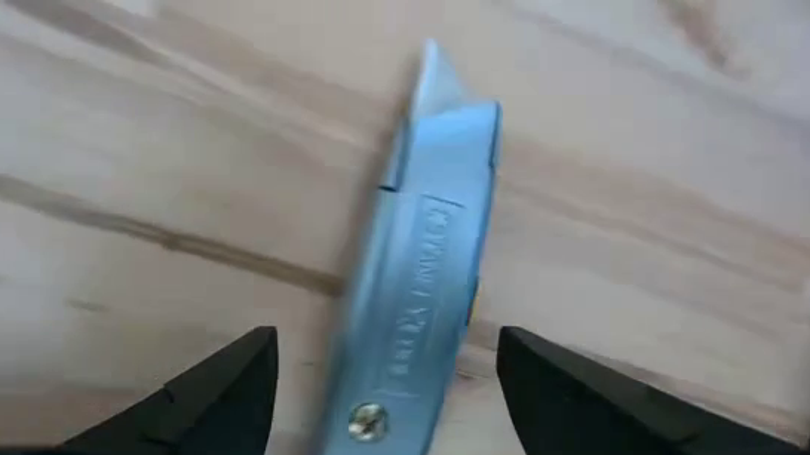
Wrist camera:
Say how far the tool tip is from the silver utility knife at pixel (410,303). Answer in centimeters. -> ~1.3 cm
